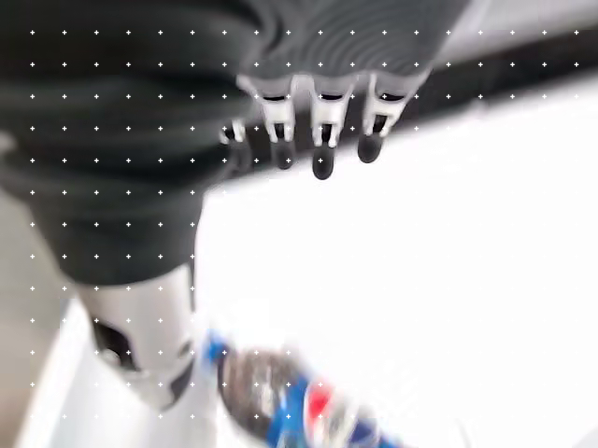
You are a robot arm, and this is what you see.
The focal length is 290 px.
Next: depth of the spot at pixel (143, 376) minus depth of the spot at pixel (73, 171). Depth difference is 8.8 cm.
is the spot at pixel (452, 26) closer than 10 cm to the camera Yes.
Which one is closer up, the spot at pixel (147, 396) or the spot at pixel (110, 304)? Should be the spot at pixel (110, 304).
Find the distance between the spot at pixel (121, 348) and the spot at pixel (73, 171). roughly 9.9 cm
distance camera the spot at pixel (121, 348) 12.5 cm, roughly.
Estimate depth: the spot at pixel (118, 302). The spot at pixel (118, 302) sits about 10.8 cm away.
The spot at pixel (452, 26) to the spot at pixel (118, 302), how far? My estimate is 12.3 cm.
